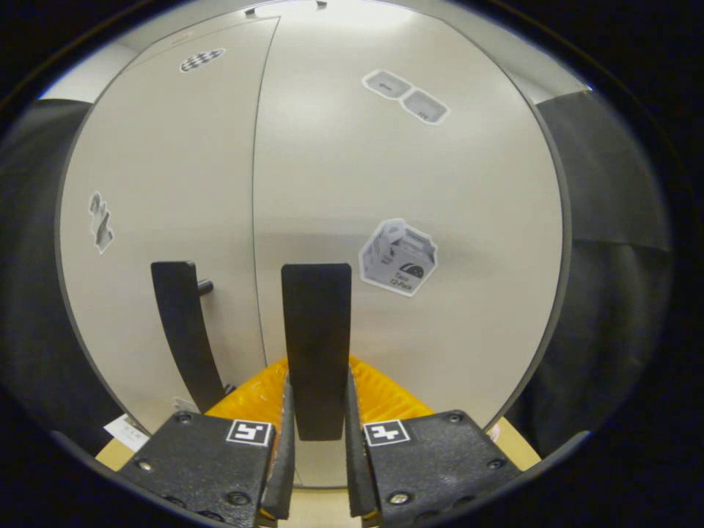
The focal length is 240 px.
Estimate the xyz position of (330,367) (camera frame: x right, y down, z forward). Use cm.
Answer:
(-0.9, 5.8, 10.6)

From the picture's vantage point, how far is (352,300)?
13.9 cm

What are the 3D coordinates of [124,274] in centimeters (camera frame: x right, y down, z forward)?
(-17.3, 0.8, 11.7)

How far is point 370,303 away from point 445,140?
132 mm

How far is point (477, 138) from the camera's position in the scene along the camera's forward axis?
0.428 feet

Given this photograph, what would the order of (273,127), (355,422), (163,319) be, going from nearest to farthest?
(355,422) < (163,319) < (273,127)

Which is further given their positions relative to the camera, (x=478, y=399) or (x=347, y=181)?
(x=478, y=399)

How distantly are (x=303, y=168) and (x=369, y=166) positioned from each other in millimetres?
39

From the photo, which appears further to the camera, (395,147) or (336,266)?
(395,147)

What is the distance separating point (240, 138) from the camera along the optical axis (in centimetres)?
11.7

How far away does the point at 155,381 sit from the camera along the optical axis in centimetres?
13.5

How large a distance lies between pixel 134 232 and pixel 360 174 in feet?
0.540

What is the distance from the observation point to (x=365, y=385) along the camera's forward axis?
103mm

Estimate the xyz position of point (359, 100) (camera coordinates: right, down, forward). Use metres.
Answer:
(0.010, -0.122, 0.120)

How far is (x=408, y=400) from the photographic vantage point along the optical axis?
0.086 m

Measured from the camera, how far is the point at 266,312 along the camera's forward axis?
13.6cm

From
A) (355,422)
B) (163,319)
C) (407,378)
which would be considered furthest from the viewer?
(407,378)

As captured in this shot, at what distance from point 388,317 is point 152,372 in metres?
0.213

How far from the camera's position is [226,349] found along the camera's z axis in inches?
5.41

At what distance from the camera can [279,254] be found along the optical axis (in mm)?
131

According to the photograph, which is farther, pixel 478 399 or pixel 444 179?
pixel 478 399

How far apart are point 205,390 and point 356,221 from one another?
15.3 cm

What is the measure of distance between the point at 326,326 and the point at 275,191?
0.090 metres
